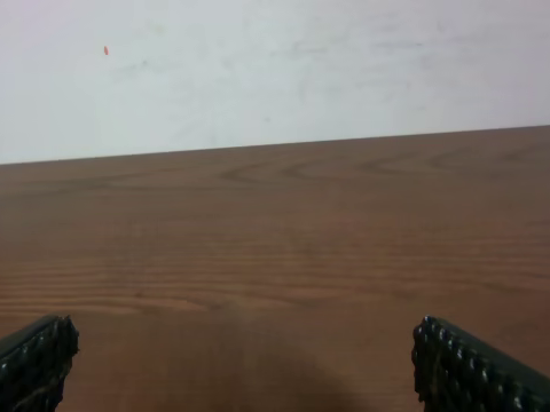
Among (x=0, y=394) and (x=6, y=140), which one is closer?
(x=0, y=394)

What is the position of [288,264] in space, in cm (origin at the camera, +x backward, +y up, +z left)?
(-36.5, -5.7, -1.2)

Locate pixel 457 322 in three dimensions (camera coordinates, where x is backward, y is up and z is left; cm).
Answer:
(-30.3, -9.1, -14.3)

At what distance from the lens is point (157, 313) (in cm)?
31.5

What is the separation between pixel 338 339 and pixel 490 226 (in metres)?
0.23

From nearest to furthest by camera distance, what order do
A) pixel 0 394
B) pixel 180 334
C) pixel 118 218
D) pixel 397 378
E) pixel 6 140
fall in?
pixel 0 394 < pixel 397 378 < pixel 180 334 < pixel 118 218 < pixel 6 140

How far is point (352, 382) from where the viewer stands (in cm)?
26.0

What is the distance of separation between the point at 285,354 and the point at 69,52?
0.52 m

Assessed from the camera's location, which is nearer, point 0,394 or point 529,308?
point 0,394

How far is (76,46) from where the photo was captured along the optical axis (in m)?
0.52

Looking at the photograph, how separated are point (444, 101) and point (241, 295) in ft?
1.51

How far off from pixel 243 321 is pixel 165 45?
416mm

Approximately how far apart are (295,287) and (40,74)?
0.50 metres

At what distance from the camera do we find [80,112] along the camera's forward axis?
565 millimetres

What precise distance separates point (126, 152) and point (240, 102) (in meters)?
0.21

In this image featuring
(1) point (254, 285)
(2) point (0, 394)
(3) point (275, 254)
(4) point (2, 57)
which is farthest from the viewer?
(4) point (2, 57)

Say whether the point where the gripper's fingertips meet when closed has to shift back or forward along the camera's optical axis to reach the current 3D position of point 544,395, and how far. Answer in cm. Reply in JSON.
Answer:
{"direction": "back", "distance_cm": 3.1}

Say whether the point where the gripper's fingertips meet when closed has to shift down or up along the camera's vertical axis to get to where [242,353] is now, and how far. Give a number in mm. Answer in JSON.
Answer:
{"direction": "down", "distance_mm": 78}

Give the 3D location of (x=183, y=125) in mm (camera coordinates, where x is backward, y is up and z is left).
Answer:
(-585, 129, 146)

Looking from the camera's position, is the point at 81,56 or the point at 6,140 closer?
the point at 81,56

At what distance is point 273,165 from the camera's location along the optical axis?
1.795 feet

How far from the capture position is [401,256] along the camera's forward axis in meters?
0.37

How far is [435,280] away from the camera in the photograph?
0.34 metres

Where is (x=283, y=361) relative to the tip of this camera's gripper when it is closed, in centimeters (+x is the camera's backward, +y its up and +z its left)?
(-18.0, -8.1, -1.5)

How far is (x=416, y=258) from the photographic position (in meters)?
0.37

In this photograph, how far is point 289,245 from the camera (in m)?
0.39

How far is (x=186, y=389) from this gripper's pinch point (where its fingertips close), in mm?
195
